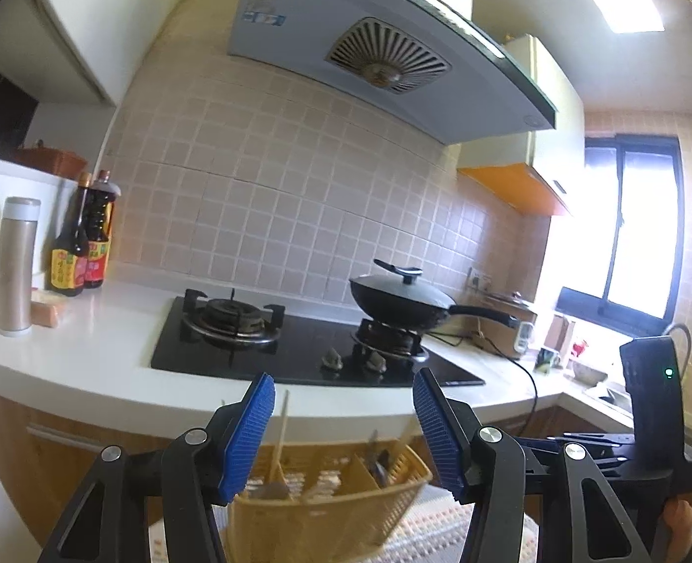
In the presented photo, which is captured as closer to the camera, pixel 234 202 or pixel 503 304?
pixel 234 202

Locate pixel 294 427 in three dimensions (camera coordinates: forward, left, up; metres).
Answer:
(0.355, 0.067, -0.186)

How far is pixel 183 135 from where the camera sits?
0.716m

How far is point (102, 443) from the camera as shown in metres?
0.251

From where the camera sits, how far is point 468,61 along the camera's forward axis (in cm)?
57.7

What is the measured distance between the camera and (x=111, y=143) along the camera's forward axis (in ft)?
2.027

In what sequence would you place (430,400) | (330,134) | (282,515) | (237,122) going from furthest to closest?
1. (330,134)
2. (237,122)
3. (282,515)
4. (430,400)

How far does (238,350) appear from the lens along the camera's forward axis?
50.7 cm

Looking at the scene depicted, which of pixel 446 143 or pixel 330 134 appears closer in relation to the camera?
pixel 330 134

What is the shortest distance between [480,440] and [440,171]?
1195 millimetres

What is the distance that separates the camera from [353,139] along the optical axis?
941 mm

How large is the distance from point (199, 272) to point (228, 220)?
6.82 inches

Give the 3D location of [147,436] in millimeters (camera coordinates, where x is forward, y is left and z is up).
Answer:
(275, 243, -183)

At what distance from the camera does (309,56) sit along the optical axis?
2.407 ft

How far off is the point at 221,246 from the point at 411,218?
26.52 inches

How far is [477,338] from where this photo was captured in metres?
1.148

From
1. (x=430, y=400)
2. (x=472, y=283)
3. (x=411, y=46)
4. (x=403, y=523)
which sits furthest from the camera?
(x=472, y=283)

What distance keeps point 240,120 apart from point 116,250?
52.5cm

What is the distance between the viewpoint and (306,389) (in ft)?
1.444

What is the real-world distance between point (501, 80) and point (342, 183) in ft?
1.940

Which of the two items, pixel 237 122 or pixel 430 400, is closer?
pixel 430 400

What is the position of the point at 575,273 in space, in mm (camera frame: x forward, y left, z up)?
(1323, -1257, 66)

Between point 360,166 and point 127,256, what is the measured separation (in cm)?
78.8
